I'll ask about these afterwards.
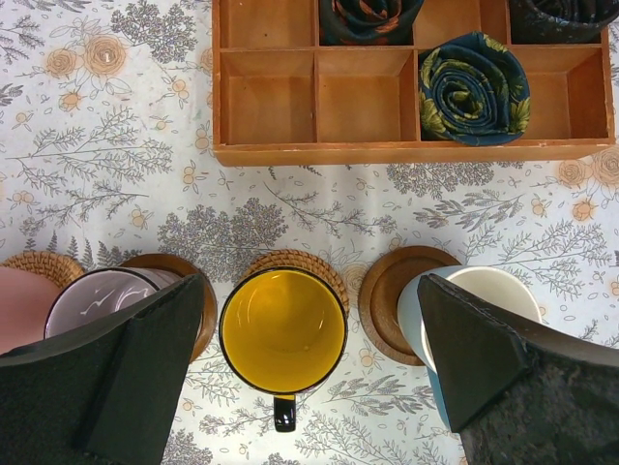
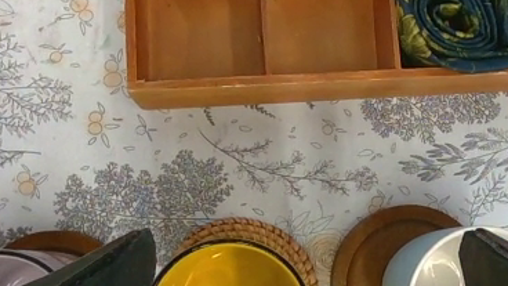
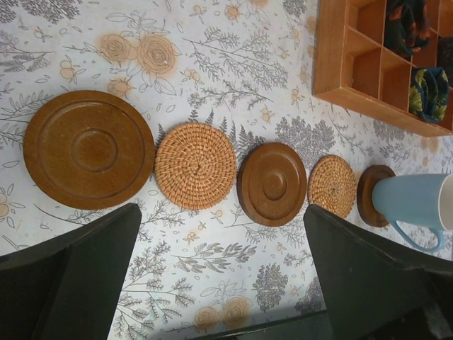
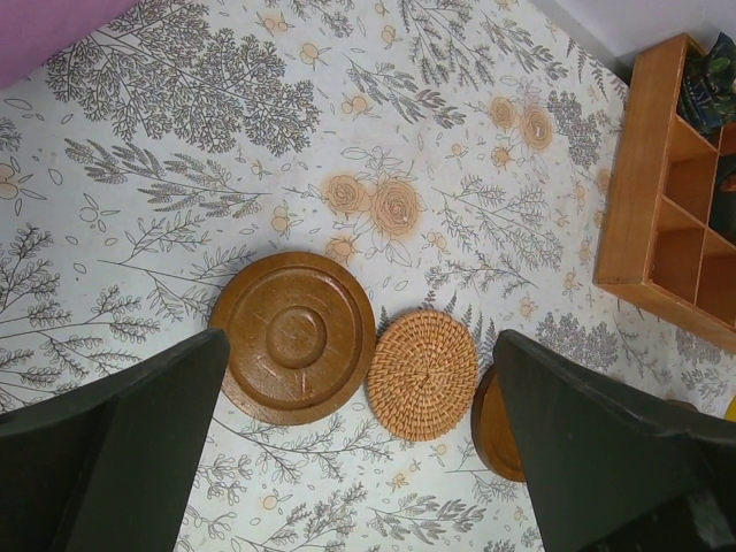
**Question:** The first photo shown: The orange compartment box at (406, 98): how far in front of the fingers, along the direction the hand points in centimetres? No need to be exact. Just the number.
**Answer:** 23

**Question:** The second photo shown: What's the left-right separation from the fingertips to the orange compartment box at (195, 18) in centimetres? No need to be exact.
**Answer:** 8 left

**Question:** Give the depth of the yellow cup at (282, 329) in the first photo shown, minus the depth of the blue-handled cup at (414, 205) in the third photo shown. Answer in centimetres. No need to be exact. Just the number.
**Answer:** -6

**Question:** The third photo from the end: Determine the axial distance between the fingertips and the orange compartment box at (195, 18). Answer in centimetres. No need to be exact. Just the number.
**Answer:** 25

